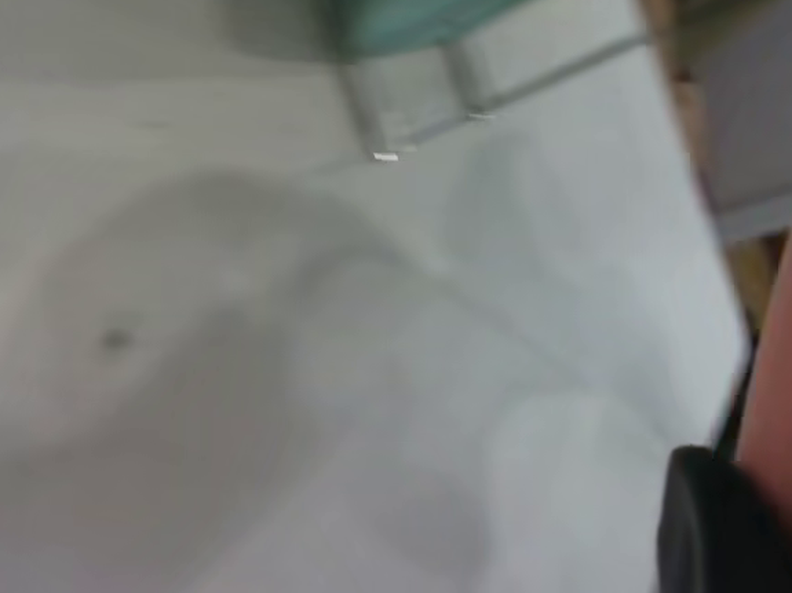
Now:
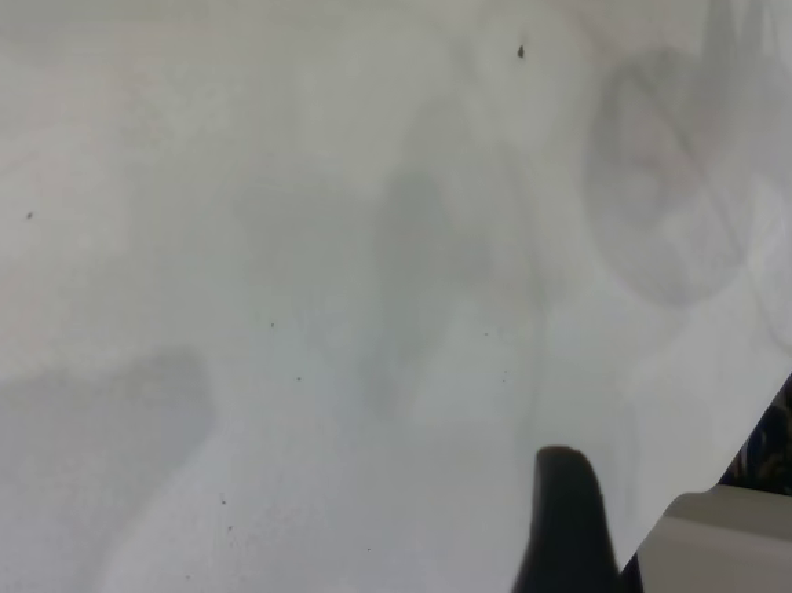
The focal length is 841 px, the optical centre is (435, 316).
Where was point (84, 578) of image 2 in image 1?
out of view
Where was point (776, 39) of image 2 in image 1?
[557, 170]
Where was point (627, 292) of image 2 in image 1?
[404, 547]
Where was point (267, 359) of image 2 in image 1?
out of view
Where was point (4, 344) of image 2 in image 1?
out of view
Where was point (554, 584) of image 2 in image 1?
on the gripper
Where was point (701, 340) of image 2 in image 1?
[542, 552]
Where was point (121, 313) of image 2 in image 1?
out of view
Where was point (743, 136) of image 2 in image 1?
[539, 291]
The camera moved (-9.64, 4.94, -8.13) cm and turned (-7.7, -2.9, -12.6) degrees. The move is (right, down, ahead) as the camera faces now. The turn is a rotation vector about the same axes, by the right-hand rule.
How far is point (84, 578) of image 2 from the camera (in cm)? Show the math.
Match in image 1: out of view, so can't triangulate
Depth ~ 19.0 cm
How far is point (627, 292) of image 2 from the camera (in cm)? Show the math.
Match in image 1: (404, 547)
Lens distortion: small
With the camera's turn undone = (404, 547) rotated by (7.7, 2.9, 12.6) degrees = (410, 422)
Disparity in x = 410 - 627 = -217 px
Pixels from centre = 410 - 435 = -25 px
Depth = (focal length * move right - pixels from centre * move ahead) / disparity = (841 * (-9.64) - (-25) * (-8.13)) / (-217) = (-8107.24 - 203.25) / (-217) = -8310.49 / (-217) = 38.3 cm
